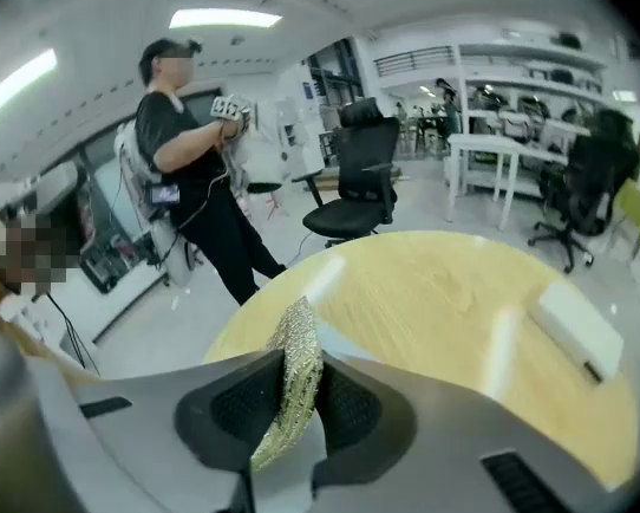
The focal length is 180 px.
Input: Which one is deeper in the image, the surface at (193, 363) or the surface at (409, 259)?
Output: the surface at (193, 363)
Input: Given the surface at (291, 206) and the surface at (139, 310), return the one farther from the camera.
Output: the surface at (291, 206)
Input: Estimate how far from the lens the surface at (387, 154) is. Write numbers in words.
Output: forty-three inches
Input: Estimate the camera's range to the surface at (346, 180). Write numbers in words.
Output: fifty-four inches
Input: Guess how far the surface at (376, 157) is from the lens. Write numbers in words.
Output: forty-five inches
